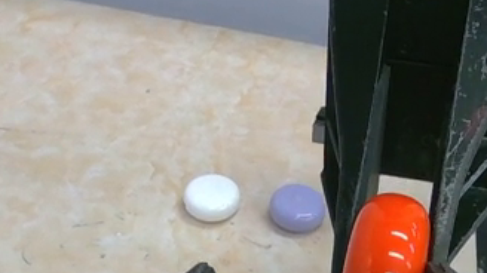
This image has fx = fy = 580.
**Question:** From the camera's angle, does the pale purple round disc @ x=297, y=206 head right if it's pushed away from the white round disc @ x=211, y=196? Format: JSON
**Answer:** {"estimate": "yes"}

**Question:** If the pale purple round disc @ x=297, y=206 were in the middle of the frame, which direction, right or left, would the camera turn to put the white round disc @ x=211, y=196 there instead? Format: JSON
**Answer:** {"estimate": "left"}

